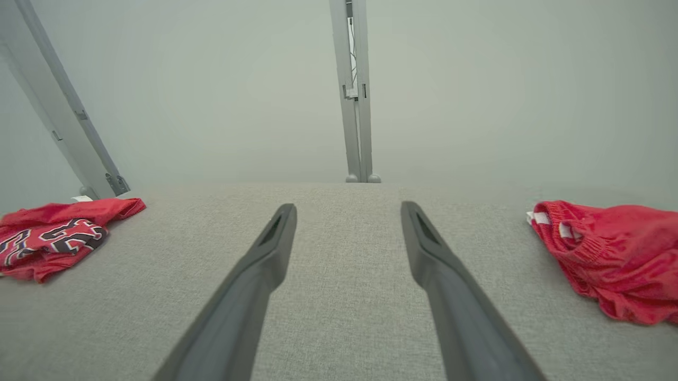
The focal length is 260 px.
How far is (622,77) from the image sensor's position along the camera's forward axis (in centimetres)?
53.2

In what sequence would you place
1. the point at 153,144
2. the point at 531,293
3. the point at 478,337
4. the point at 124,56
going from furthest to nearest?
the point at 153,144, the point at 124,56, the point at 531,293, the point at 478,337

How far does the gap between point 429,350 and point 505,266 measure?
0.13m

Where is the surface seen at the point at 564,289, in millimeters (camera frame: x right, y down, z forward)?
(222, 99, 253)

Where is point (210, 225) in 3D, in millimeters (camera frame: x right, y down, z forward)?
(-202, 56, 409)

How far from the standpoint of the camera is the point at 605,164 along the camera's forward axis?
62.4 centimetres

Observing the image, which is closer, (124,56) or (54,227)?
(54,227)

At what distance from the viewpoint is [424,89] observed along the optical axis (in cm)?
64.0

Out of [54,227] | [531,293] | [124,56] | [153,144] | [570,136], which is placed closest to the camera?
[531,293]

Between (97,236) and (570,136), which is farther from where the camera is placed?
(570,136)

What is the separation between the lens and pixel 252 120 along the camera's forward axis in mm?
793

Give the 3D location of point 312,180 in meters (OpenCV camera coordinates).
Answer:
(-0.086, -0.029, 0.850)

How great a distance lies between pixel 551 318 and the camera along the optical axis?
0.755ft

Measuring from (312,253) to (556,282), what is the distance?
264 millimetres

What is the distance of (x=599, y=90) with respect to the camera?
55.4cm

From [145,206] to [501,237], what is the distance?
1.965 ft

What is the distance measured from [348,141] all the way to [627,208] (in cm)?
58.1

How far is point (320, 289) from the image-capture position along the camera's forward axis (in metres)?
0.28

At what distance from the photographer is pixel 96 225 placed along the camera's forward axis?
41.7 cm

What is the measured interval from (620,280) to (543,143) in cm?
52.5

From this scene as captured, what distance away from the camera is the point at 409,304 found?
25.7 cm

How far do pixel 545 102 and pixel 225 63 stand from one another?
2.685ft

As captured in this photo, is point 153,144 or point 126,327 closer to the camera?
point 126,327
